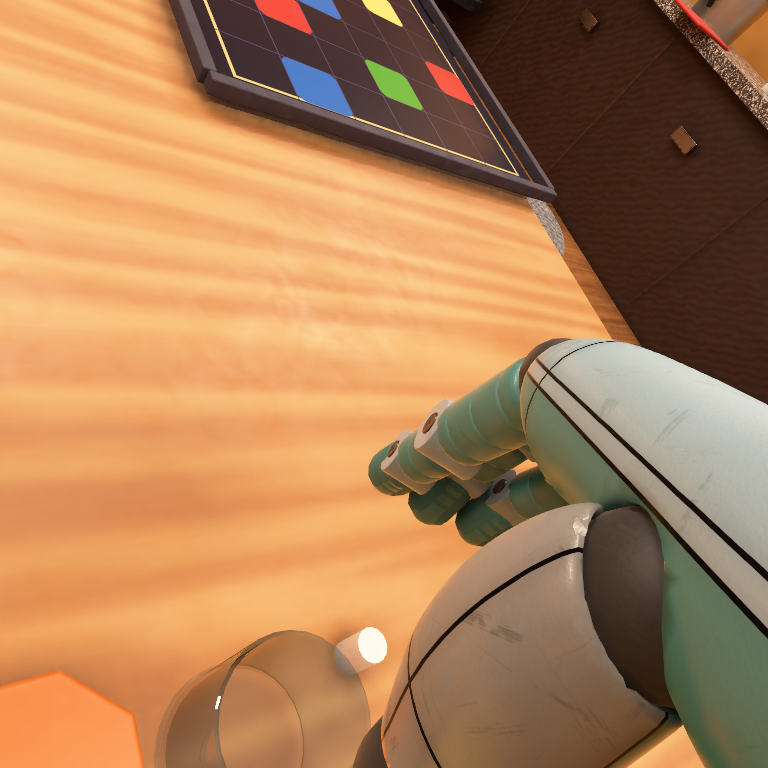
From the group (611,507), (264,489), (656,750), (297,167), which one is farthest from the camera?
(297,167)

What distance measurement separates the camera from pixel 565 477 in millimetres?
109

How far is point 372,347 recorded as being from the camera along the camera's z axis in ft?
1.82

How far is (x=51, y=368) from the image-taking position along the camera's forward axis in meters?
0.37

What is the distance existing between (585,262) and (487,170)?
240.4 cm

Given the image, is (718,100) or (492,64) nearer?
(718,100)

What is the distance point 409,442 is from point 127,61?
0.55m

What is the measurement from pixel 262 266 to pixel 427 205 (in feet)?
1.00

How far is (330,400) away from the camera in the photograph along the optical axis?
490 millimetres

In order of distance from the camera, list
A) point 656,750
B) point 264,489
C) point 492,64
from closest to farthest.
point 264,489
point 656,750
point 492,64

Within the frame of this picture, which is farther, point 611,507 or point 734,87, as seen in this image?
point 734,87

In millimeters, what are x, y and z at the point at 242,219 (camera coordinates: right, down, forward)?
(-125, -145, 551)

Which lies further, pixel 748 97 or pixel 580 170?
pixel 580 170

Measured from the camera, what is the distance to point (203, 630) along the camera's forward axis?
34.0 cm

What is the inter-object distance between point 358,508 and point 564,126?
3237 mm

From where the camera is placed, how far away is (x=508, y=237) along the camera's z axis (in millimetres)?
850

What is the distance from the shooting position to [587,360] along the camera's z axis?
0.12m

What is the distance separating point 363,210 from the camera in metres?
0.68

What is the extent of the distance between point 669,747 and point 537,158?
325.8 cm

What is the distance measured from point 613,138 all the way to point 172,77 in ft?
9.40

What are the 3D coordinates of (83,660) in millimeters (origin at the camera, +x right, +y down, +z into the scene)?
(-145, 133, 301)

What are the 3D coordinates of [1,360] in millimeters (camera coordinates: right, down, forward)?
(-220, -13, 359)

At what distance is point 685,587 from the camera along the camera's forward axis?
0.07m
